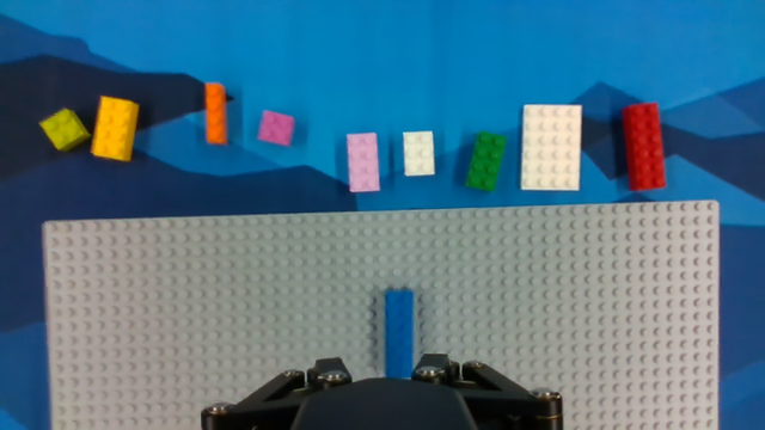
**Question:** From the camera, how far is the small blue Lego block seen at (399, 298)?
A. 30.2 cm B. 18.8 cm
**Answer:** A

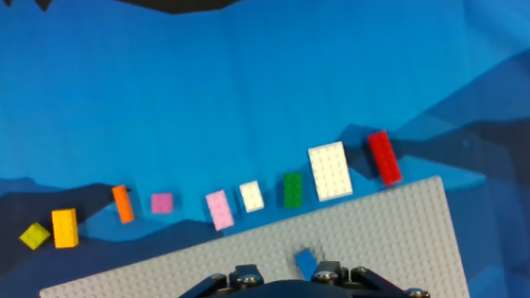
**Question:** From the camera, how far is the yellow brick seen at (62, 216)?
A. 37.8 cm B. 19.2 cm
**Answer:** A

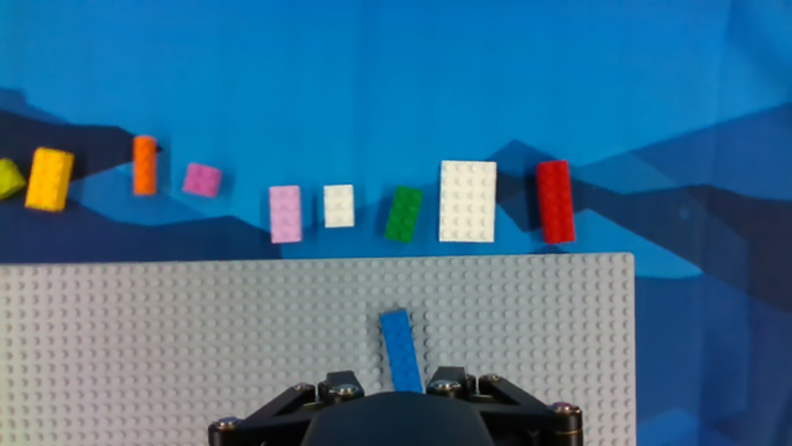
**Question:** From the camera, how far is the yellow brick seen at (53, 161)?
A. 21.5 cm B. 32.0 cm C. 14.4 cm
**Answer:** B

